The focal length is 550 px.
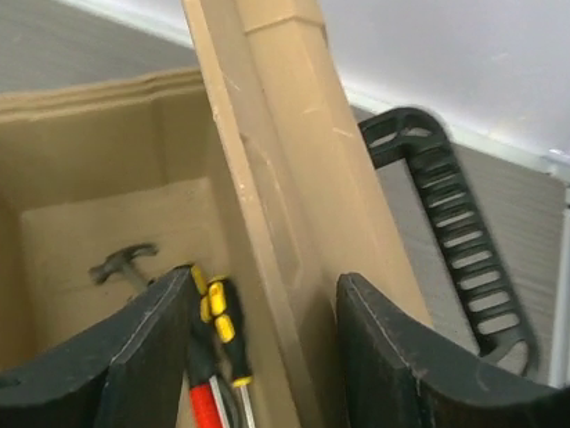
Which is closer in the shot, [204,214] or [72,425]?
[72,425]

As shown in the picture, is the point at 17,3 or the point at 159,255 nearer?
the point at 159,255

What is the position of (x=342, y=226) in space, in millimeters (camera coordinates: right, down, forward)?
(17, 4, 167)

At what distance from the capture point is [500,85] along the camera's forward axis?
0.61 m

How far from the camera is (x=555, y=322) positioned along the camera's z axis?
595 mm

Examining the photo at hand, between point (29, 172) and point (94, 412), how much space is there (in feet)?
1.48

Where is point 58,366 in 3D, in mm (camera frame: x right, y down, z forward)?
(-34, 23, 80)

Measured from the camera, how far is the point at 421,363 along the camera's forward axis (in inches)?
3.28

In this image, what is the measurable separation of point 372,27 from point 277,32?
435mm

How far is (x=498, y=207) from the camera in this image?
64.0 centimetres

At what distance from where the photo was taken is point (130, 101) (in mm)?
425

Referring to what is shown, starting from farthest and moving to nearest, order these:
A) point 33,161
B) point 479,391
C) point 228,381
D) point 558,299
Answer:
point 558,299
point 228,381
point 33,161
point 479,391

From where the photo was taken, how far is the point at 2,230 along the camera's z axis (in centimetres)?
45.7

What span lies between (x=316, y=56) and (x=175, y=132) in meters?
0.32

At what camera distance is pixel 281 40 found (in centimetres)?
18.5

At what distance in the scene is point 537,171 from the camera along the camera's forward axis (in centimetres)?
67.0

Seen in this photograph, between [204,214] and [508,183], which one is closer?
[204,214]

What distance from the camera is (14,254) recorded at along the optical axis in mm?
480

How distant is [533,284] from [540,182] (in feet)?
0.44

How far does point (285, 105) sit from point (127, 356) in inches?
4.42

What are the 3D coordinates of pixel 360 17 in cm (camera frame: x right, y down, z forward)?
(8.0, -20.9, 57.9)

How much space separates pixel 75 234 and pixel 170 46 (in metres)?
0.26

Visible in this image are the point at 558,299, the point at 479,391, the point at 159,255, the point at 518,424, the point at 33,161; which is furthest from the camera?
the point at 558,299
